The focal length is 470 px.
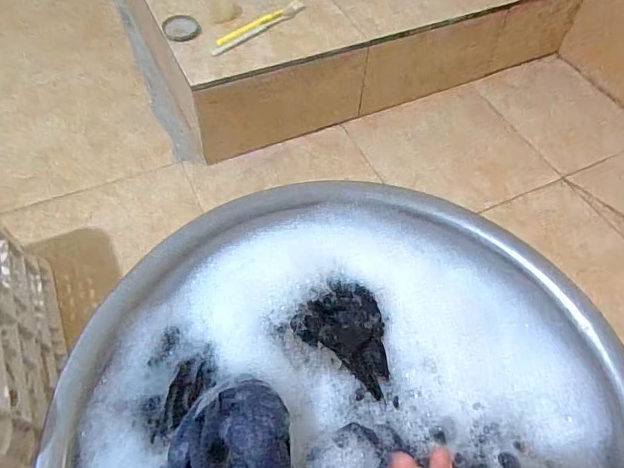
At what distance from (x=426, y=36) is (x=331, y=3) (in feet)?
0.590

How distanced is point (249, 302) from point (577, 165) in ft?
2.209

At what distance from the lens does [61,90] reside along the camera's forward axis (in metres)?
0.921

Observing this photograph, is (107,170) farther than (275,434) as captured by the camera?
Yes

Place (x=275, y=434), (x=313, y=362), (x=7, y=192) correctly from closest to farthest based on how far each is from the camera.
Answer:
(x=275, y=434), (x=313, y=362), (x=7, y=192)

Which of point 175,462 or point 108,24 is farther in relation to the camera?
point 108,24

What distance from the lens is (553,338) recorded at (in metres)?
0.508

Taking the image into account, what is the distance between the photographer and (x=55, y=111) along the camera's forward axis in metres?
0.882

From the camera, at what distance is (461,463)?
1.522 feet

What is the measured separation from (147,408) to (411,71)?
0.718 meters

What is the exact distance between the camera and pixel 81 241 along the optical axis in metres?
0.708

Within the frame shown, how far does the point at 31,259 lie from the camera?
0.634 m

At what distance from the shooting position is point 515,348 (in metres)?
0.512

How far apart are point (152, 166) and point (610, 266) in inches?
30.04

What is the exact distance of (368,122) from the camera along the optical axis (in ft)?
2.957

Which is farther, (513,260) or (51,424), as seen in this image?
(513,260)

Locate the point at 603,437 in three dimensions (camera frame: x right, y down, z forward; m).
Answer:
(0.281, 0.197, 0.455)

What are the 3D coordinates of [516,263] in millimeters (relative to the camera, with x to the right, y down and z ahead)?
(239, 35, 547)

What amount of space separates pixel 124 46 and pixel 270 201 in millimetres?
680

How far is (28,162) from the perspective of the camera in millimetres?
791

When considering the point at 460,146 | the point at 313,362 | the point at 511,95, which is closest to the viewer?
the point at 313,362

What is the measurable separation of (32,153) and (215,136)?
0.325 metres

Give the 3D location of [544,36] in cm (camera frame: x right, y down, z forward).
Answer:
(49.4, -42.1, 99.0)
